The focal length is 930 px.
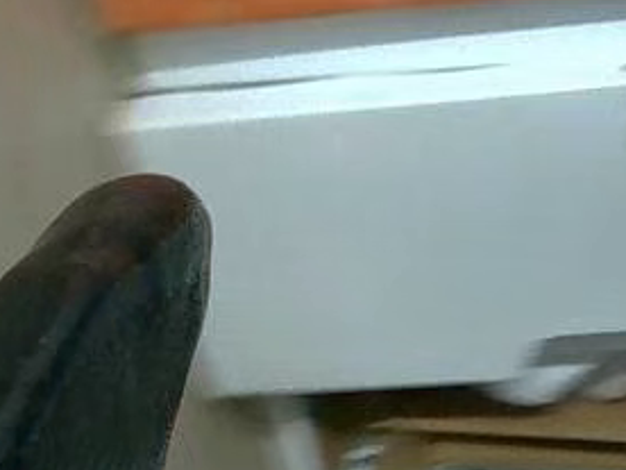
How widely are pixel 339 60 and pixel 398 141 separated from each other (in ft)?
0.140

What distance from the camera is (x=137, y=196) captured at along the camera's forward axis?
0.303 ft

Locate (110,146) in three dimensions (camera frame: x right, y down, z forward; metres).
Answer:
(-0.079, -0.035, 0.378)

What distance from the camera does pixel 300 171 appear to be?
1.311 ft

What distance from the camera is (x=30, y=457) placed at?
6.5 centimetres

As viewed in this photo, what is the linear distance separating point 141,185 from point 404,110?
280mm

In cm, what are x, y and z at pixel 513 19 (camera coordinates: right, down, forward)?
(7.9, -8.5, 35.6)

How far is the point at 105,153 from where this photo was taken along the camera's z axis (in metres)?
0.375

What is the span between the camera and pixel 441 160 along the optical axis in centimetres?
37.8

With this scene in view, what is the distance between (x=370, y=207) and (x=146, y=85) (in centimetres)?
10.7

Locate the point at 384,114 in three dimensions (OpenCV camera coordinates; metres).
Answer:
(0.029, -0.048, 0.371)

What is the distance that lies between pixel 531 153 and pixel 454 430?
21.2cm

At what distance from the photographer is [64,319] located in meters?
0.071

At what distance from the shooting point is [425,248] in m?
0.410

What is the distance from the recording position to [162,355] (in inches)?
3.44

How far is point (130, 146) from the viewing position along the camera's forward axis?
16.04 inches

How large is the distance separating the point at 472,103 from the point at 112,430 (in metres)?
0.299
